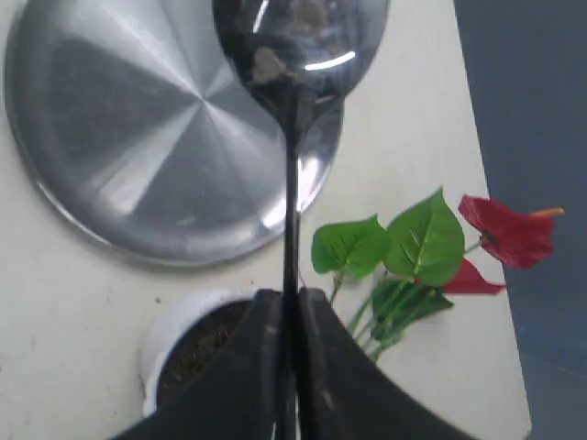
### Tell me if the point at (70, 379) is nearer to the camera than 20cm.
A: Yes
B: No
B

### Tell me if the point at (213, 102) is nearer to the camera than 20cm.
A: Yes
B: No
B

### Tell me if the point at (215, 50) is nearer to the camera than 60cm.
A: Yes
B: No
A

### Tell me if the point at (190, 130) is nearer to the camera than 60cm.
A: Yes
B: No
A

### Tell me if the point at (62, 266) is nearer to the camera than 14cm.
A: Yes
B: No
B

